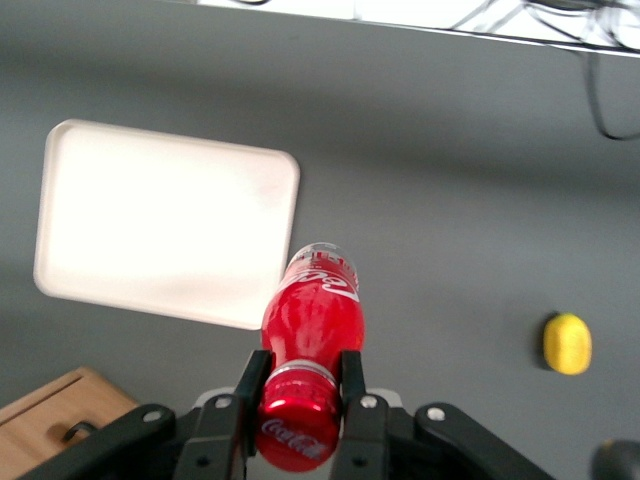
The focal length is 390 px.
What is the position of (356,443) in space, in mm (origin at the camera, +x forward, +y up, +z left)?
(85, -45, -7)

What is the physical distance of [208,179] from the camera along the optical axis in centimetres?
57.4

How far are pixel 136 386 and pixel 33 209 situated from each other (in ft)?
1.041

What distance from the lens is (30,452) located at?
456 millimetres

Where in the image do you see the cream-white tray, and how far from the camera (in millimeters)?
[166, 225], 581 millimeters

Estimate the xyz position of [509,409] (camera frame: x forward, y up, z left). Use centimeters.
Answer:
(58.0, -25.7, -28.0)

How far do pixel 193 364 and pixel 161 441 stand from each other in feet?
1.761

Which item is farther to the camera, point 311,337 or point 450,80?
point 450,80

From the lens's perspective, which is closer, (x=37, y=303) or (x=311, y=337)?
(x=311, y=337)

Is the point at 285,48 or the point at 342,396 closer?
the point at 342,396

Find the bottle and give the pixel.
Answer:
(312, 318)

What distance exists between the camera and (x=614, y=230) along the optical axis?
557mm

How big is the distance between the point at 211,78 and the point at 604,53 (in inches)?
22.27

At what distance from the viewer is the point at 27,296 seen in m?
0.598

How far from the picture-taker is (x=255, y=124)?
56.6 centimetres

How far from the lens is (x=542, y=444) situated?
582mm

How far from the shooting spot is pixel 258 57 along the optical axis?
560 mm

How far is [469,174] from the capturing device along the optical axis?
56.0 centimetres

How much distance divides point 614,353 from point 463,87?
0.454 meters
